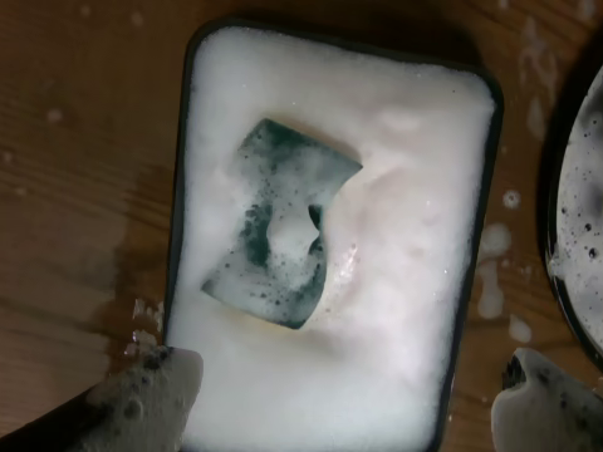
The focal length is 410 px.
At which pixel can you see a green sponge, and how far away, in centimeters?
[282,226], 24.4 centimeters

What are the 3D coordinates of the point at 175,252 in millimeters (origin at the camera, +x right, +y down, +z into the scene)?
(-75, 16, 254)

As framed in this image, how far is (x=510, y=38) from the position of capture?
0.883ft

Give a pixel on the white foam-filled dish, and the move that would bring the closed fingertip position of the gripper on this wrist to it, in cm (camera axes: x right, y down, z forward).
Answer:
[441,188], offset (7.8, -5.7, 15.2)

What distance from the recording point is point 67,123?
0.270 meters

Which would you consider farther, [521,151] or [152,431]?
[521,151]

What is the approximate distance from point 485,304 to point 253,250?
0.591 ft

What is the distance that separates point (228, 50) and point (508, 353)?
291 mm

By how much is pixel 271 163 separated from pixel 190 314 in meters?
0.103

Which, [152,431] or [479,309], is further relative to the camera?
[479,309]

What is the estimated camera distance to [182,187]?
246mm

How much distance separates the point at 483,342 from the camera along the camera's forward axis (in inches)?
11.84

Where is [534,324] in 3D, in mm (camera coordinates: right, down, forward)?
(182, 77, 300)

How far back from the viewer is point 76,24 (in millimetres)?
263

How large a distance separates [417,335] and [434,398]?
0.046 metres

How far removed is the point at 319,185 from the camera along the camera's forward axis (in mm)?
244

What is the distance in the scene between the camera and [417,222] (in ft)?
0.825

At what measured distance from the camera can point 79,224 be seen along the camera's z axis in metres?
0.279
